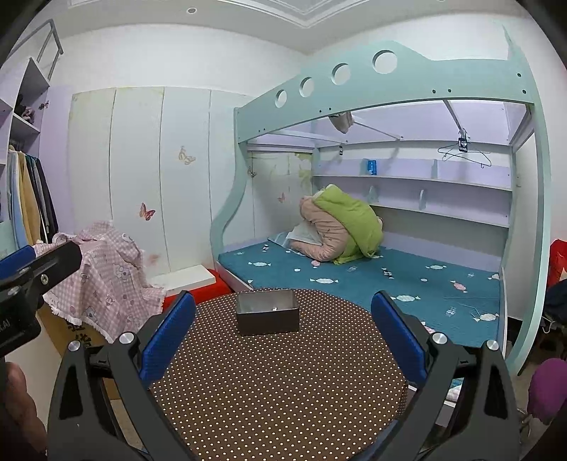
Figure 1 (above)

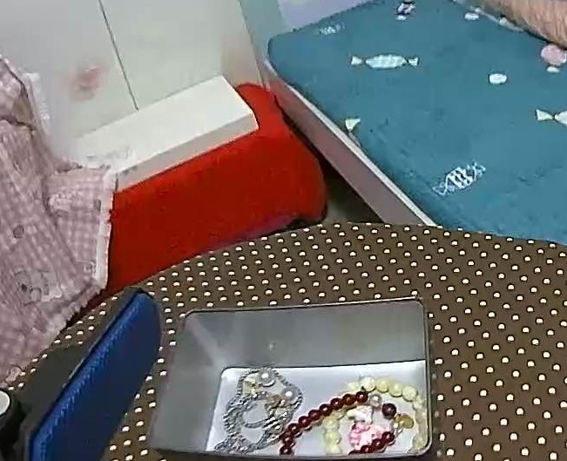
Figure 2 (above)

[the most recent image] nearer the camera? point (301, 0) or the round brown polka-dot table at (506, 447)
round brown polka-dot table at (506, 447)
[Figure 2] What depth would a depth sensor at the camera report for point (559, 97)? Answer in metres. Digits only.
0.96
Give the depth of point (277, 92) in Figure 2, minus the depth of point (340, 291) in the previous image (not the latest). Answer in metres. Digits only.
0.31
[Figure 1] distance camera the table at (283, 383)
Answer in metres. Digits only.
0.34
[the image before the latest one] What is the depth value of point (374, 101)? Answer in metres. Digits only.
0.73
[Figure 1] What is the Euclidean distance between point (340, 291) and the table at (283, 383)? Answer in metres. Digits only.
0.90
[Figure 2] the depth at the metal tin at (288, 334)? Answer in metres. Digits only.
0.33
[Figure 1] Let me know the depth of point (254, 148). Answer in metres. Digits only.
1.80
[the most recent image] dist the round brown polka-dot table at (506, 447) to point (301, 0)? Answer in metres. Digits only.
1.43
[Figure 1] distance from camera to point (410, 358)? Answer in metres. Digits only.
0.07
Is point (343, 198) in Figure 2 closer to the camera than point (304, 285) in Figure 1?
No
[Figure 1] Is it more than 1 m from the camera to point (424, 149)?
Yes
